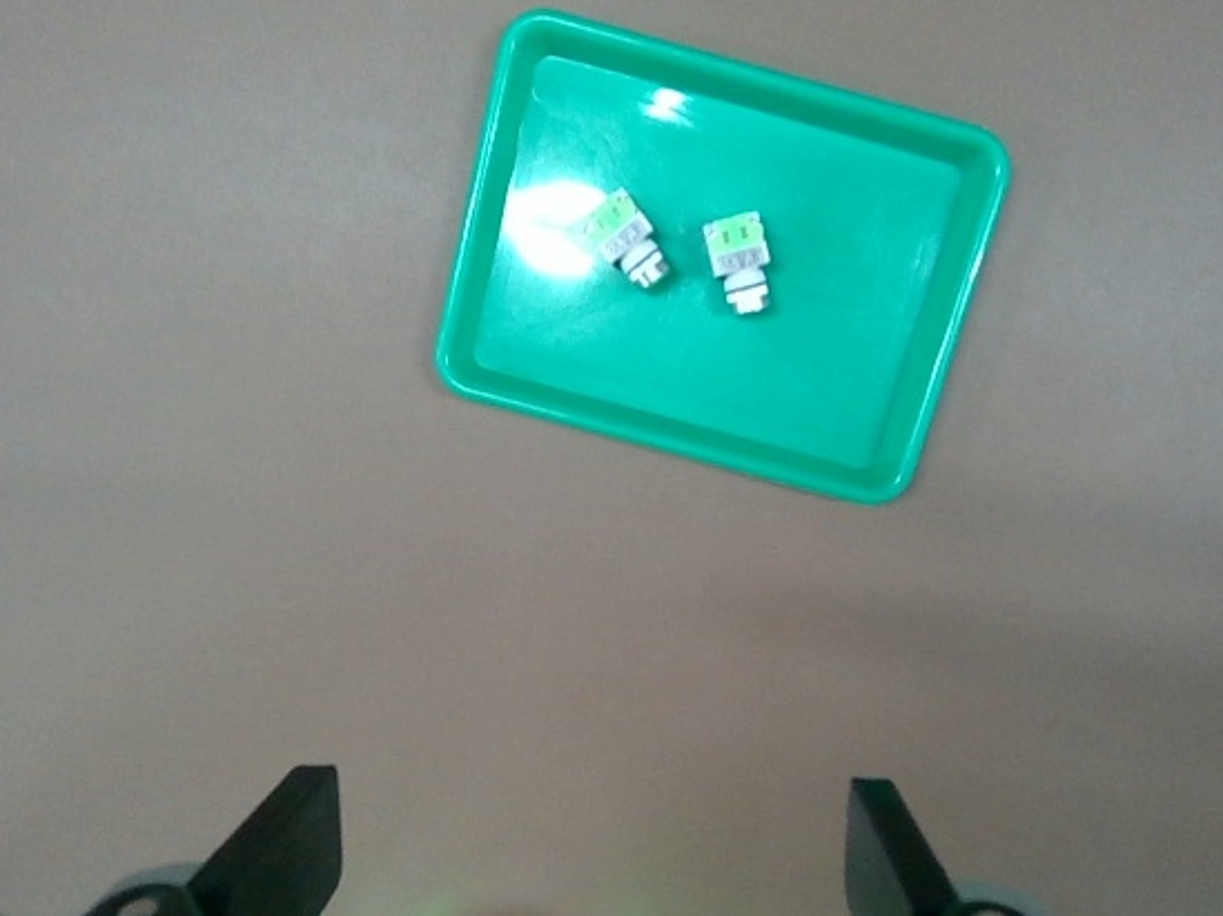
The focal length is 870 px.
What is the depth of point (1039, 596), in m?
0.63
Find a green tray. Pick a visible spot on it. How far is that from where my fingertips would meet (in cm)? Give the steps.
Where the fingertips would meet: at (594, 826), depth ≈ 16.4 cm
Green tray: at (876, 195), depth ≈ 57.7 cm
Ahead = object depth − fingertip depth = 57.7 − 16.4 = 41.3 cm
Right of the fingertips ≈ 16.3 cm
Down from the fingertips ≈ -26.7 cm
Distance = √(ahead² + right² + down²) = √(41.3² + 16.3² + (-26.7)²) = 51.8 cm
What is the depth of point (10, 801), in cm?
69.1
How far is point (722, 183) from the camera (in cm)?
58.0
